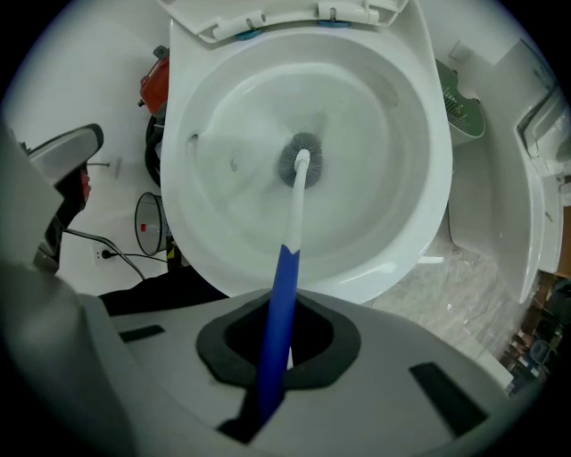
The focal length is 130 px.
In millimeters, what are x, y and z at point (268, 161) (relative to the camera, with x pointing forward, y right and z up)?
(264, -34, 132)

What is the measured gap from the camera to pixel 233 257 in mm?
148

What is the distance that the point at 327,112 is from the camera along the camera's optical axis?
0.748 ft

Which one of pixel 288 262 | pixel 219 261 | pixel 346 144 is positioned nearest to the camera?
pixel 288 262

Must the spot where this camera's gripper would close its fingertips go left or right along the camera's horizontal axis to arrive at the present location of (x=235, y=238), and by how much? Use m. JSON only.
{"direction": "left", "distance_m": 0.062}

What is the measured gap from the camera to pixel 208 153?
202 millimetres

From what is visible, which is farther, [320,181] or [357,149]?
[320,181]

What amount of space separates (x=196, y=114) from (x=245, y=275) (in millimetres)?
259

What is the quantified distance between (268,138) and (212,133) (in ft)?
0.389

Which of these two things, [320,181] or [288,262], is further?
[320,181]

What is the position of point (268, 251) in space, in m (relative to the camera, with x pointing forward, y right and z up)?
(0.172, -0.021, -0.035)

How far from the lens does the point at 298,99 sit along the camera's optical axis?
222 millimetres

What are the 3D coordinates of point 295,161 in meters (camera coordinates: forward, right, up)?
(0.241, 0.022, 0.120)

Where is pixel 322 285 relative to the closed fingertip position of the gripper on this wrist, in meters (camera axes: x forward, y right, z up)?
(0.000, 0.039, 0.001)

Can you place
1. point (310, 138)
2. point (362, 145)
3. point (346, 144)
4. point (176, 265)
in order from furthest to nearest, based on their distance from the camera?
point (176, 265)
point (310, 138)
point (346, 144)
point (362, 145)

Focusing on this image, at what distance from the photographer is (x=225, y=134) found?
212 mm

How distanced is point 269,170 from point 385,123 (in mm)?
218

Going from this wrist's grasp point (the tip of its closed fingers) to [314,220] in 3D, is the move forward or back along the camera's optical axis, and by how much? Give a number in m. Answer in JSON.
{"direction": "forward", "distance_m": 0.104}

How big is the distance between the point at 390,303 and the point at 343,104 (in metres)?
0.702

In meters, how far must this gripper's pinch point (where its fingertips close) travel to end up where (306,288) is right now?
0.026

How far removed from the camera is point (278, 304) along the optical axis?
79mm

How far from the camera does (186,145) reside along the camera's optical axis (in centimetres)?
16.1

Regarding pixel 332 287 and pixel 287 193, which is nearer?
pixel 332 287

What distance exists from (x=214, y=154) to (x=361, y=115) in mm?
265

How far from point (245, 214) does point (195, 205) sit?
7.8 cm

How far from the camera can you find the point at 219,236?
0.167 meters

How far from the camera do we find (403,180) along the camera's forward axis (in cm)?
12.1
